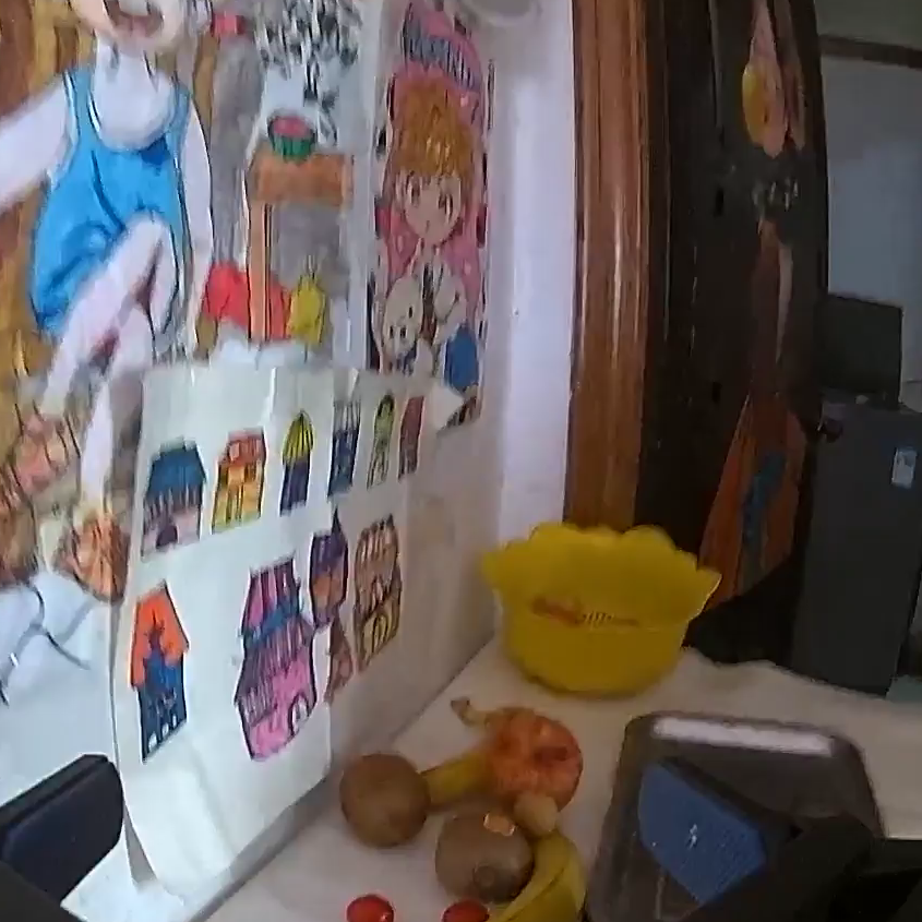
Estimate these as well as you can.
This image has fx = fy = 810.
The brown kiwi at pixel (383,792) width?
5.6 centimeters
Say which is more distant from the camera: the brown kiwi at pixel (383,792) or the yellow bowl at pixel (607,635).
the yellow bowl
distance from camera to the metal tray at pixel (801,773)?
57.8 centimeters
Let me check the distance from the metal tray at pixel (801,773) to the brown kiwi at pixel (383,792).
34.7 centimeters
